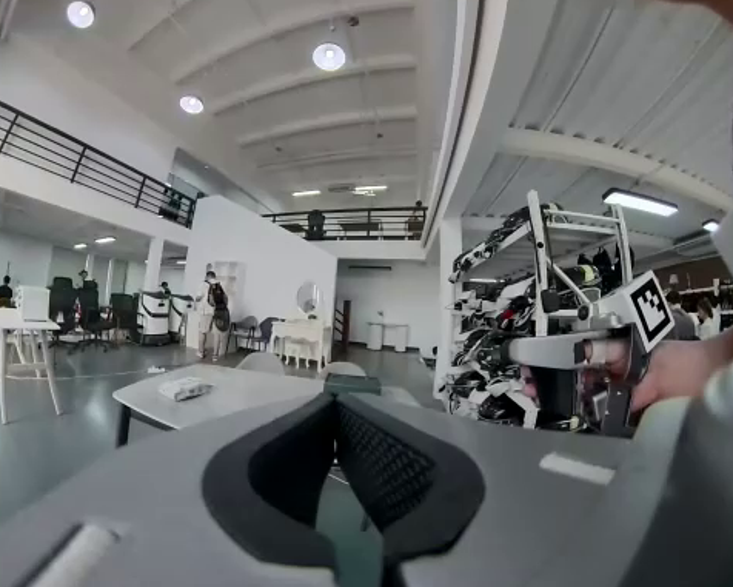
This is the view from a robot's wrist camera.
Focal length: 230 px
Estimate the camera's range to the surface at [234, 285]. No need to be exact.
438 cm
From this vantage point, how far off is the surface at [444, 213]? No need to be exact.
291 cm
Estimate, in the real 3D scene, the distance from the surface at [234, 285] to the surface at [444, 213]. No need to be exact.
416 cm
Please report the distance between the lens and the surface at [436, 127]. No need to be exact.
478 cm
From the camera, how far is the surface at [239, 365]? No need to be exact.
133 cm
How far into the scene is the surface at [193, 224], counting from the camera? No need to be exact.
479 cm
Find the distance between the surface at [427, 356] and the camera. No need to be exact.
618 cm
Please determine how far apart the surface at [239, 365] and the surface at [427, 356] are. No need to be exact.
557 cm
